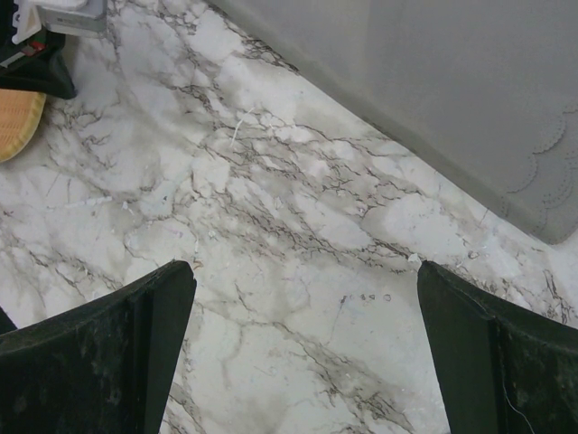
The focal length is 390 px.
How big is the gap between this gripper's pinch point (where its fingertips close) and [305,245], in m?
0.182

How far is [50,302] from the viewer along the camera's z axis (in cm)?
41.3

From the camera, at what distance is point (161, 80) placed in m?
0.400

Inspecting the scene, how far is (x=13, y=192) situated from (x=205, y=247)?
0.248 m

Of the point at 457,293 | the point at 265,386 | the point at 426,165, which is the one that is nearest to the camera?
the point at 457,293

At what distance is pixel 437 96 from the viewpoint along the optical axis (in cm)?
29.1

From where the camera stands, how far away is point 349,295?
1.029 ft

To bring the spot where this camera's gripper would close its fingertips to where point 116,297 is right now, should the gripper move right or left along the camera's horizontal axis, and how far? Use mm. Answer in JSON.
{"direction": "left", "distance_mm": 51}

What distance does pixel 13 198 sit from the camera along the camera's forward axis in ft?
1.468

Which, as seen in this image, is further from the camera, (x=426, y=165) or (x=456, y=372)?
(x=426, y=165)

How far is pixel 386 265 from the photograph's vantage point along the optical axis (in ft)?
1.005

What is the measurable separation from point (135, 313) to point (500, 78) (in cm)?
29.4

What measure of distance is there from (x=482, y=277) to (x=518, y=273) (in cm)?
2.5

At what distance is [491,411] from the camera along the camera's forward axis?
0.271 ft

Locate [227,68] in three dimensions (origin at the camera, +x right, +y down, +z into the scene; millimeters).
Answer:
(-58, -141, 377)

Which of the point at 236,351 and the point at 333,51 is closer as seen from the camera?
the point at 333,51

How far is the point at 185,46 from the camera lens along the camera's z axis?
39.5 cm

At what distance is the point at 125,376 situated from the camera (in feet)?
0.334

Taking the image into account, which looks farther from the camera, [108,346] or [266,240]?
[266,240]

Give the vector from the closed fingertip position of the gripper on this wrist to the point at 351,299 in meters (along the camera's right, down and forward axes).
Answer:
(0.045, 0.047, 0.163)

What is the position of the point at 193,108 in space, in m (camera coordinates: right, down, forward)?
(-0.091, -0.104, 0.384)

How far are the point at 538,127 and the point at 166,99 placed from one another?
0.329m

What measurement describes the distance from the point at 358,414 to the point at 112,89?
389 millimetres

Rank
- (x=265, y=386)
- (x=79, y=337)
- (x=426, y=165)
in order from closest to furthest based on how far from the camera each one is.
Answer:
(x=79, y=337) < (x=426, y=165) < (x=265, y=386)

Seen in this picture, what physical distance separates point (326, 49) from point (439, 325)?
264 mm

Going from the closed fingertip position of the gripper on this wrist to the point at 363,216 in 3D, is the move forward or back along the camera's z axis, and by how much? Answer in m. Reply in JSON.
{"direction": "forward", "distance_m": 0.168}

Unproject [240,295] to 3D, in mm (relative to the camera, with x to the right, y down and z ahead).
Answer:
(-41, 68, 345)
